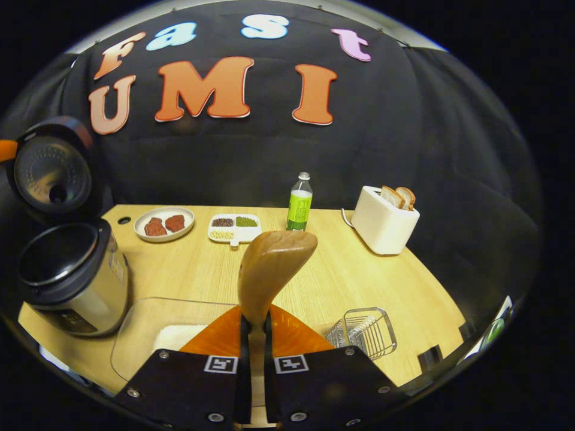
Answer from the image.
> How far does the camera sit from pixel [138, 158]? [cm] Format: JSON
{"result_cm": 54.1}
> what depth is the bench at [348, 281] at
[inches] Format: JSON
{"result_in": 16.1}
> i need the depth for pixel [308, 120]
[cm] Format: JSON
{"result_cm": 63.4}
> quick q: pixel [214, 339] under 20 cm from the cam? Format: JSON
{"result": true}
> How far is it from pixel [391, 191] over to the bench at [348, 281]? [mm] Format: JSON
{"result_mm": 328}
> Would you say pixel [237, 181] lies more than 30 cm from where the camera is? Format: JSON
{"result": true}
